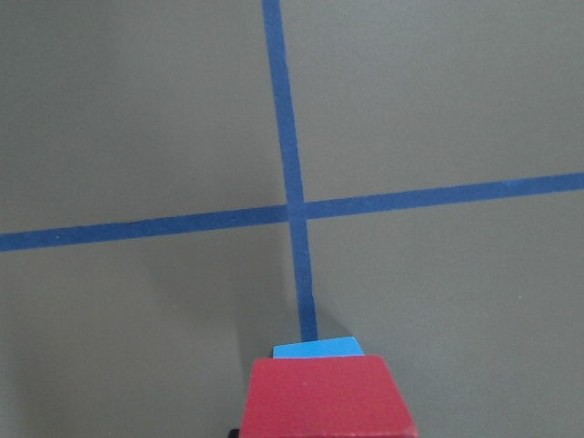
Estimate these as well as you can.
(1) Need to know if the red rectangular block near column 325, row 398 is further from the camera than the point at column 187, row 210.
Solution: no
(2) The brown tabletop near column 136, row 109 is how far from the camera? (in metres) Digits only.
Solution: 0.240
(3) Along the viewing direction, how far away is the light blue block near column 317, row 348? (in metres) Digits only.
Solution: 0.243
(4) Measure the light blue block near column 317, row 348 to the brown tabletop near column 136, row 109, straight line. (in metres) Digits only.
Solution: 0.171
